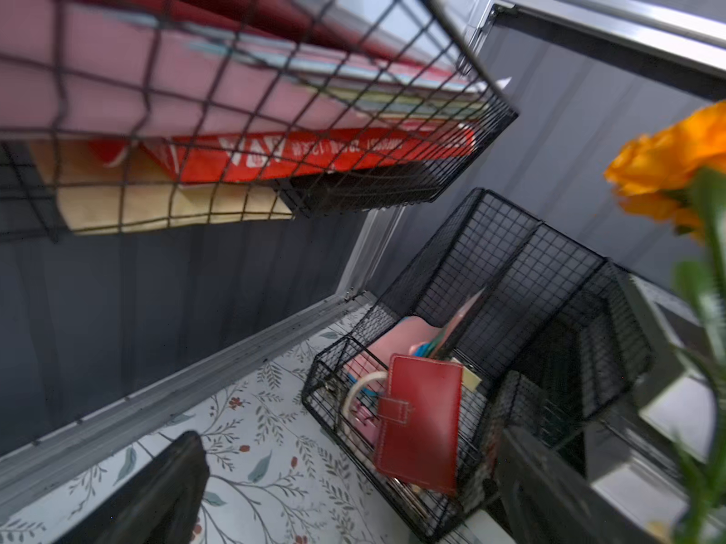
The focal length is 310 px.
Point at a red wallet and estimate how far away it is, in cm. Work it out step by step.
Pixel: (421, 423)
Edges: (380, 420), (458, 428)
Apparent size = sqrt((458 - 380)^2 + (428 - 420)^2) = 78 px
Physical size ≈ 7.2 cm
Depth = focal length * physical size / apparent size = 310 * 7.2 / 78 = 28.6 cm
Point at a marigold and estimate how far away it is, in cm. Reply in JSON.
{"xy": [705, 141], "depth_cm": 12.9}
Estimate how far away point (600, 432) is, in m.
0.246
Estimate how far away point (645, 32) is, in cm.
32.5
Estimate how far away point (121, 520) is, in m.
0.062
